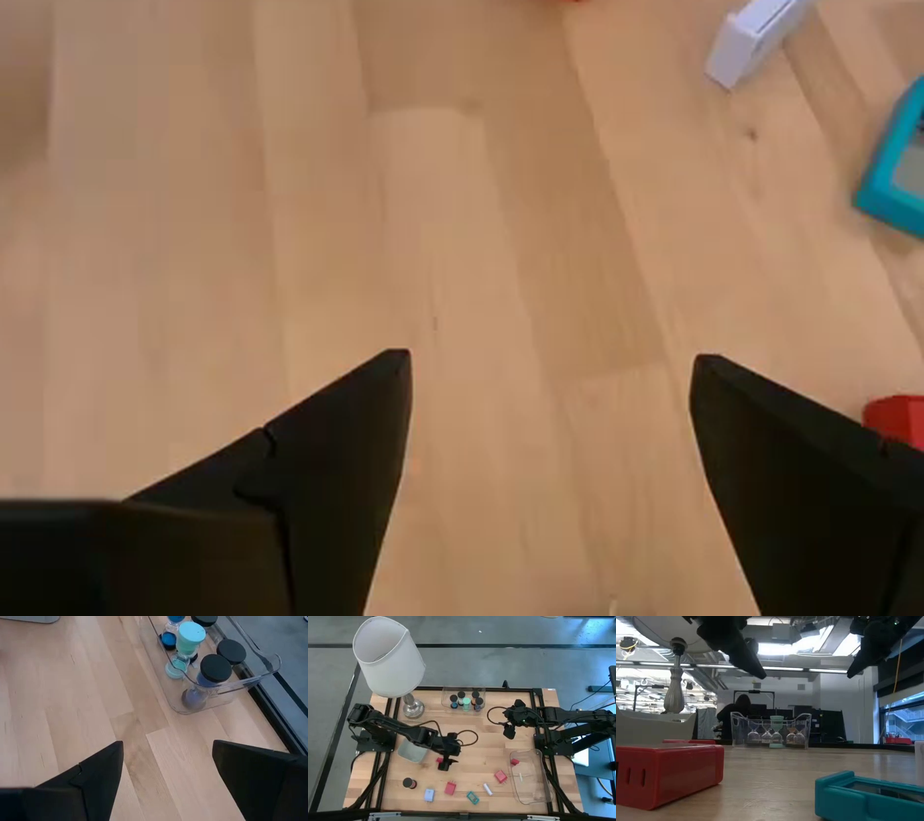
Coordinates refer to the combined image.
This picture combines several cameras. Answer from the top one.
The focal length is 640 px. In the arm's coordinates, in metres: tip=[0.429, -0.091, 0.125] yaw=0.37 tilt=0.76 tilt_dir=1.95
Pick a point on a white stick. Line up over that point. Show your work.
White stick: at (773, 11)
Spot straight below the gripper: (525, 463)
Gap right in the picture ≈ 0.102 m
Gap up in the picture ≈ 0.169 m
Picture right, in the arm's axes = (cos(yaw), sin(yaw)) = (cos(0.37), sin(0.37)) = (0.932, 0.362)
Picture up, in the arm's axes = (-sin(yaw), cos(yaw)) = (-0.362, 0.932)
Move = gap right × picture right + gap up × picture up = 0.102 × (0.932, 0.362) + 0.169 × (-0.362, 0.932) = (0.034, 0.194) m
Goal = tip + move = (0.429, -0.091) + (0.034, 0.194) = (0.463, 0.103) m
Length of the move = √(0.034² + 0.194²) = 0.197 m
Lined up before the move (within 0.02 m)? 0.197 ≥ 0.02, so no
